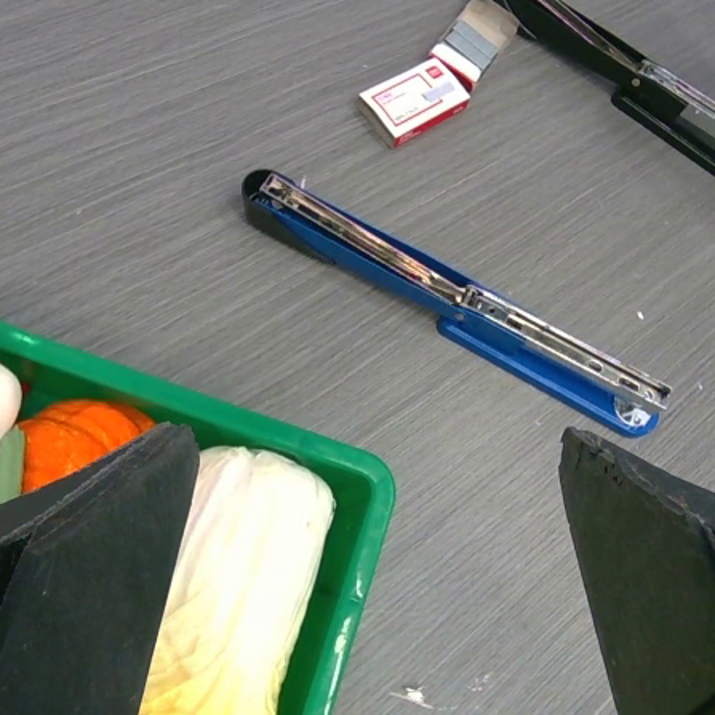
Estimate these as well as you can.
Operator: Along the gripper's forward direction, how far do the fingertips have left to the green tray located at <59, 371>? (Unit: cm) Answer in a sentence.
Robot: To be level with the green tray located at <59, 371>, the gripper must still advance 8.7cm.
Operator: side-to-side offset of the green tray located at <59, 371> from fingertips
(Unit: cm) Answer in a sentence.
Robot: In the left-right direction, the green tray located at <59, 371> is displaced from the claw by 13.7cm left.
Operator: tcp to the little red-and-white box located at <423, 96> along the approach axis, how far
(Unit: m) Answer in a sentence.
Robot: Looking down the gripper's axis, the fingertips are behind the little red-and-white box located at <423, 96> by 0.322m.
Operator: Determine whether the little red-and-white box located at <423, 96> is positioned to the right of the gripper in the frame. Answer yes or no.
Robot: Yes.
